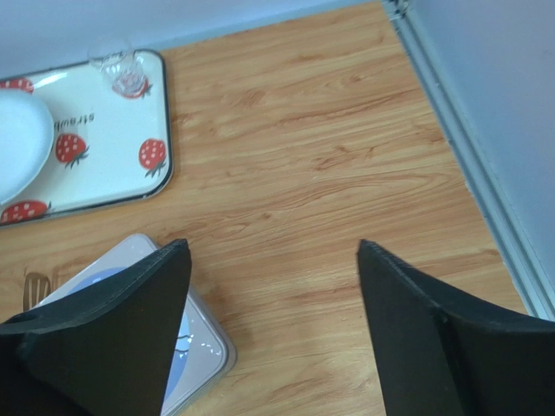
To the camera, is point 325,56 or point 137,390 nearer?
point 137,390

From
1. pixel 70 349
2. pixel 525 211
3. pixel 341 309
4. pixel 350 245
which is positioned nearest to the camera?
pixel 70 349

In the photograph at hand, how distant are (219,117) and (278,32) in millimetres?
186

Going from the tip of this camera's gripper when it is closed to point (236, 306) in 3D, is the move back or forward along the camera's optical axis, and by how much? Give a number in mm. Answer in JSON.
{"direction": "forward", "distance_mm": 296}

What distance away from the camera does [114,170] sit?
1.745ft

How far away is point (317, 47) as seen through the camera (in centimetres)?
59.1

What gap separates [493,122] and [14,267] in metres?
0.68

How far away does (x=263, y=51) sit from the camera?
1.962 feet

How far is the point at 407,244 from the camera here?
0.46 m

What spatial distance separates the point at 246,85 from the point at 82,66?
28.4cm

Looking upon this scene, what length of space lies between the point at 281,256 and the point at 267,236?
3.3 centimetres

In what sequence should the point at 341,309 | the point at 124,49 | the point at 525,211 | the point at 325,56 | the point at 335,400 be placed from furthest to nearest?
the point at 325,56
the point at 124,49
the point at 525,211
the point at 341,309
the point at 335,400

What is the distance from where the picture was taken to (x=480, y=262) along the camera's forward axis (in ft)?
1.44

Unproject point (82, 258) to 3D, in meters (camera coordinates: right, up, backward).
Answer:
(-0.256, -0.067, -0.488)

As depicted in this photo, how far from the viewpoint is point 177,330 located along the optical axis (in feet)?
0.43

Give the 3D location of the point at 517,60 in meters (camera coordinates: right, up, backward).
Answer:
(0.283, 0.174, -0.437)

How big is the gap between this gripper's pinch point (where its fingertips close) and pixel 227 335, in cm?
31.3

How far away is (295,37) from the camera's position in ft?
1.98

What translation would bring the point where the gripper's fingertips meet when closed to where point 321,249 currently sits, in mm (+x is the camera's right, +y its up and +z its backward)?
(56, -35, -314)

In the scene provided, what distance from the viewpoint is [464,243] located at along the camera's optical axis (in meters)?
0.45

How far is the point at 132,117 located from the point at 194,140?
0.362 ft

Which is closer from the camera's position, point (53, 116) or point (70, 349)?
point (70, 349)

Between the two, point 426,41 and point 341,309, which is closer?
point 341,309

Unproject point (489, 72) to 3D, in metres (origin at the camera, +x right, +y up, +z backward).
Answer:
(0.283, 0.181, -0.493)

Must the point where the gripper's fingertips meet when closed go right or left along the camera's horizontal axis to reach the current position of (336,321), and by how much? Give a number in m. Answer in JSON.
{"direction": "right", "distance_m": 0.070}

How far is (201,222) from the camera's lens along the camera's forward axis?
492 millimetres

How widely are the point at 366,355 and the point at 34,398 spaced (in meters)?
0.40
